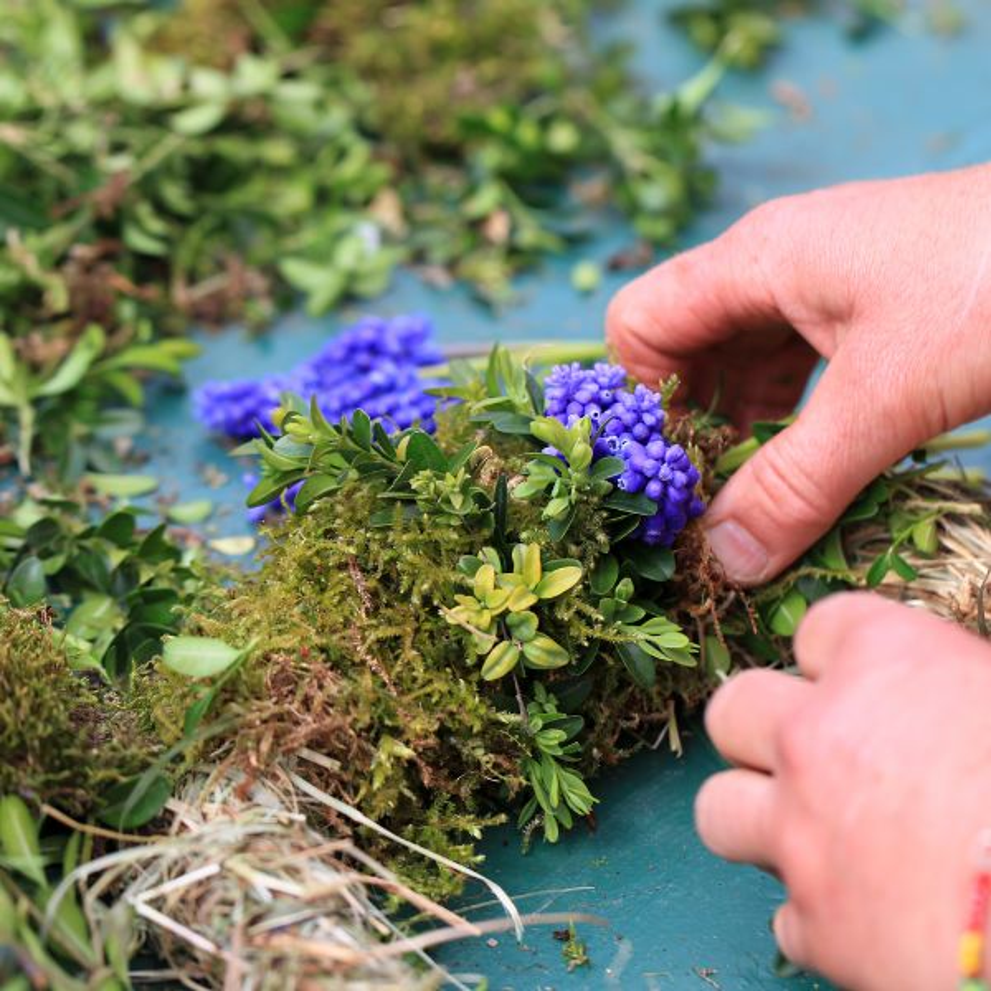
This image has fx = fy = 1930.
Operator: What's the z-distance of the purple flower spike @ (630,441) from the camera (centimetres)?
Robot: 46.9 centimetres.
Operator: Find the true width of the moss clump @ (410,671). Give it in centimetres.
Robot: 12.5 centimetres.
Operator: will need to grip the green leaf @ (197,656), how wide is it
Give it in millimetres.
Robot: 9 millimetres.
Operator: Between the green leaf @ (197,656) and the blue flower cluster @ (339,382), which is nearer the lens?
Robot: The green leaf.
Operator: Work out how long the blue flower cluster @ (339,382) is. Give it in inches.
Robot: 2.9 inches.
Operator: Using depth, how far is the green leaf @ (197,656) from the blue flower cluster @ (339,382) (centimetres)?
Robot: 14.7 centimetres.
